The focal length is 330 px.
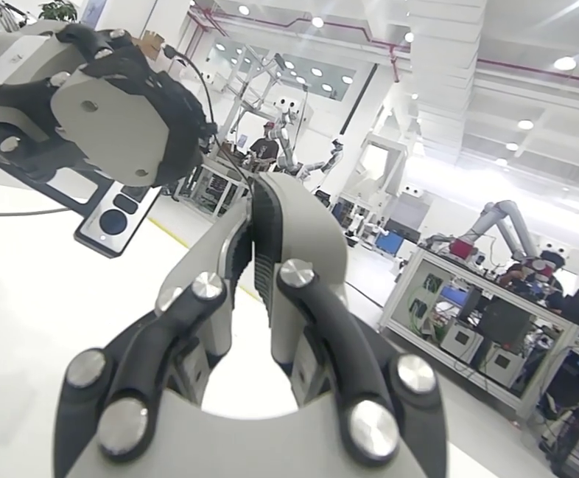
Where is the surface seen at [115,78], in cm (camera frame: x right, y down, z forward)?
(-6.5, -6.0, 10.8)

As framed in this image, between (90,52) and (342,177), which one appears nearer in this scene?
(90,52)

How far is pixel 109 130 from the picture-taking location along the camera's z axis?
0.410 feet

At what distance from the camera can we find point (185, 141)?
0.13 metres

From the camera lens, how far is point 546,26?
486.0cm

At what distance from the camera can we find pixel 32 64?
0.408ft

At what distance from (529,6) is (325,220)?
6.59 meters

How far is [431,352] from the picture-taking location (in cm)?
323.6

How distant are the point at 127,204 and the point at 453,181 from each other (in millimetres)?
7962

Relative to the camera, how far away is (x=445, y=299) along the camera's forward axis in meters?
3.51

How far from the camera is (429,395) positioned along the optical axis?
0.237 feet

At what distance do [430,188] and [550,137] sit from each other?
2.18 m

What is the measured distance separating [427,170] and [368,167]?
135.2 cm

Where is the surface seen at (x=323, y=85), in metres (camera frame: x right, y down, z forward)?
(0.772, -3.571, 7.309)

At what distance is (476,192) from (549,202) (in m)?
1.14

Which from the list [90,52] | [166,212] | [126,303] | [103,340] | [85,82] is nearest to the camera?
[85,82]

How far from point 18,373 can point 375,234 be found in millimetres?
7284

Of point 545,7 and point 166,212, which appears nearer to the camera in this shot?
point 166,212

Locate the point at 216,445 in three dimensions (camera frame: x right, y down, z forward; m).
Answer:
(-0.012, 0.033, 0.058)

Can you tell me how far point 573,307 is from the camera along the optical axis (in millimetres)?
3166

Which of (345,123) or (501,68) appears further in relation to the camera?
(345,123)

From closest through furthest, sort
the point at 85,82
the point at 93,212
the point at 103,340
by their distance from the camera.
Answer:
the point at 85,82
the point at 93,212
the point at 103,340

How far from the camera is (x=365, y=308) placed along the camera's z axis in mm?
4032
